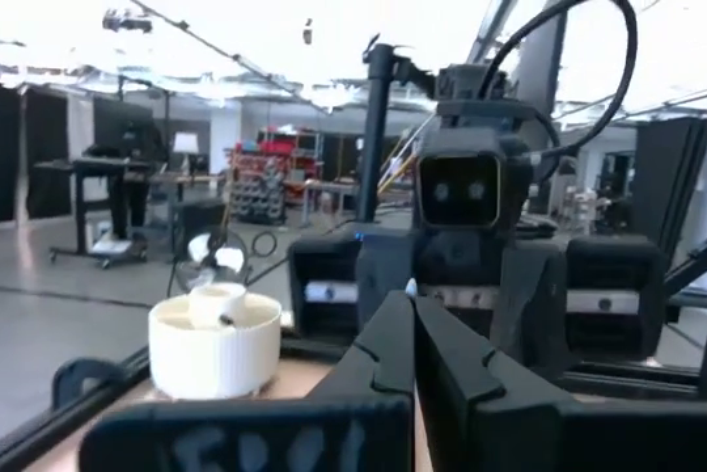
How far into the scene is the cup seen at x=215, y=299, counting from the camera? 47.1 centimetres.
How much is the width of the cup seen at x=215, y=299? 6.0 centimetres.
